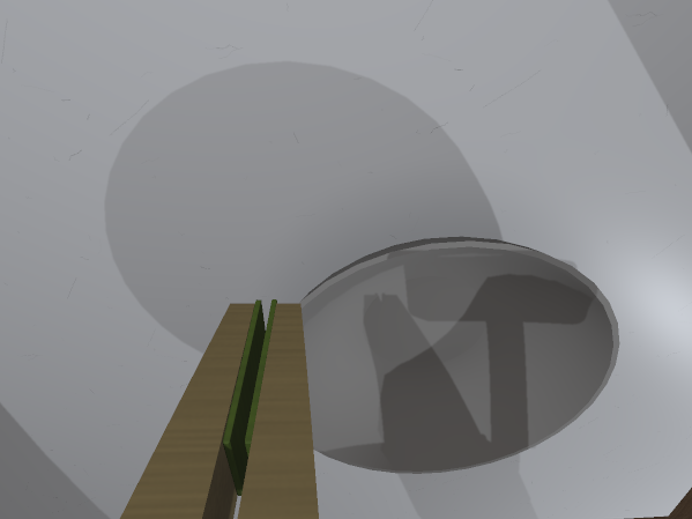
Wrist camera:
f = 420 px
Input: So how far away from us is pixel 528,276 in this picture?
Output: Somewhere near 226mm.
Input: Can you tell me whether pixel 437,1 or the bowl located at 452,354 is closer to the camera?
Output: The closer one is pixel 437,1.
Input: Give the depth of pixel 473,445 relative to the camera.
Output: It's 286mm away.
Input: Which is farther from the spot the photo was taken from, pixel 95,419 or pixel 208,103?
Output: Farther: pixel 95,419
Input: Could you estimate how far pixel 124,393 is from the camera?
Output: It's about 311mm away.
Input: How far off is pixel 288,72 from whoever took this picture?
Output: The camera is 182mm from pixel 288,72.
